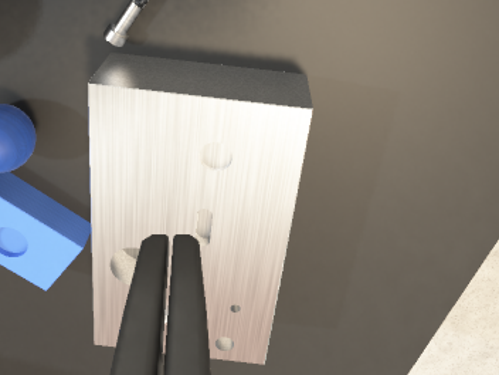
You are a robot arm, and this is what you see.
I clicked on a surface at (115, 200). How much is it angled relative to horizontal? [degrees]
0

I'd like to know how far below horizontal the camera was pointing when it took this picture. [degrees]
57

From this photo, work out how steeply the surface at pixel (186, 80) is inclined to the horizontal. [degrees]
90

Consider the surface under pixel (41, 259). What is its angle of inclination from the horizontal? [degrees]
0

